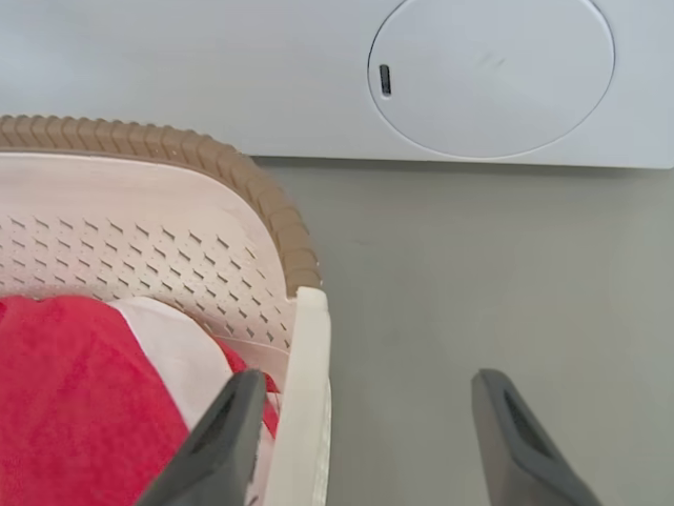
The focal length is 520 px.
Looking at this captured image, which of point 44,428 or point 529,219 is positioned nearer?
point 44,428

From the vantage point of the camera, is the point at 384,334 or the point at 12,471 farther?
the point at 384,334

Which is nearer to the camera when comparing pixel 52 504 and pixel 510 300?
pixel 52 504

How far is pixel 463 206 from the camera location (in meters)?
0.30

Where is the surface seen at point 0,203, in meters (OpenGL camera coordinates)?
(-0.138, 0.020, -0.217)

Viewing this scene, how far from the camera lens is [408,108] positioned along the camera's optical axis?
0.24 meters

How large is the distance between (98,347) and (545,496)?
21.5 cm

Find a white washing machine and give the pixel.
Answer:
[107, 23]

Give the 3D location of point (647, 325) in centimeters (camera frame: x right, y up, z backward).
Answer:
(16.8, -3.9, -26.6)

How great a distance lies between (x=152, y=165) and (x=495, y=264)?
0.633 feet

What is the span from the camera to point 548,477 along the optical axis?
7.2 centimetres

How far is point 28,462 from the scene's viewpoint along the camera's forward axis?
0.20 meters

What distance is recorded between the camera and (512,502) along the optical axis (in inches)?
3.00

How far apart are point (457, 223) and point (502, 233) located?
0.085ft

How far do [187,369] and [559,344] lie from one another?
0.19 m

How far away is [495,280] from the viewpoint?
28.9 cm

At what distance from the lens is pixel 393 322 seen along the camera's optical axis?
11.33 inches

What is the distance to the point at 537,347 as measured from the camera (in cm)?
27.1
